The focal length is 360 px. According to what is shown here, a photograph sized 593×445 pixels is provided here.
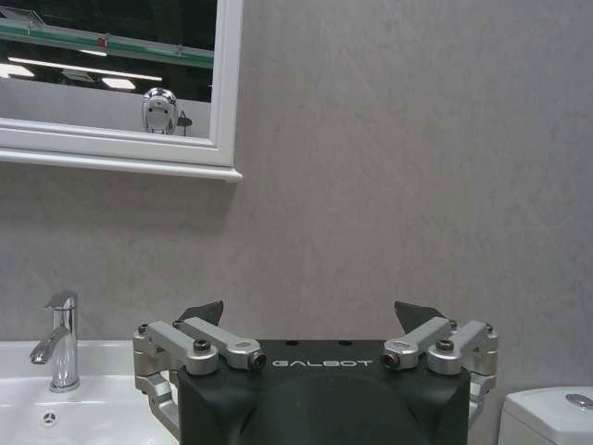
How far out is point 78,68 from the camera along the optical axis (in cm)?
64.7

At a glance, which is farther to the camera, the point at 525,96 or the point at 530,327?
the point at 530,327

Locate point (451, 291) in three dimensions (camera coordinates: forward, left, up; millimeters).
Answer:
(929, -424, -172)

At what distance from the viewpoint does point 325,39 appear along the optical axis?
0.772m

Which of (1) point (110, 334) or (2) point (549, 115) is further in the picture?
(2) point (549, 115)

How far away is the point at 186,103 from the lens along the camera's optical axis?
69.1 cm

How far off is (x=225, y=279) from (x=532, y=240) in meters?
0.818

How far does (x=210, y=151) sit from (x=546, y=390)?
1123 millimetres

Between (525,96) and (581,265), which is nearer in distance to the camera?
(525,96)

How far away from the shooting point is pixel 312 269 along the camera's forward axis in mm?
836

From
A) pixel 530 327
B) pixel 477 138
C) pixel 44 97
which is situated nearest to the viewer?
pixel 44 97

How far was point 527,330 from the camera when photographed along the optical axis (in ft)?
3.277

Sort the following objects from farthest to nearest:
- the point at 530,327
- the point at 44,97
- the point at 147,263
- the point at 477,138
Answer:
the point at 530,327 > the point at 477,138 > the point at 147,263 > the point at 44,97

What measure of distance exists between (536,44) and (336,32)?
1.703ft

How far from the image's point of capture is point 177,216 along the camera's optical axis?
0.760 m

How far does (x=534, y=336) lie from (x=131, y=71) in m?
1.211

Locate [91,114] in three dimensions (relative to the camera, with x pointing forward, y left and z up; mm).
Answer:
(661, 368, 207)

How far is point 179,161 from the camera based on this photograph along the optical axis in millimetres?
662

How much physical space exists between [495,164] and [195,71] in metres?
0.742

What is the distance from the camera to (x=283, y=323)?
0.838m

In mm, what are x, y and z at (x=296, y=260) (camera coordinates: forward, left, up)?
(824, -15, -81)

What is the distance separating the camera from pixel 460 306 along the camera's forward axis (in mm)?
942

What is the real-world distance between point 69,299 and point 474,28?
3.467 ft
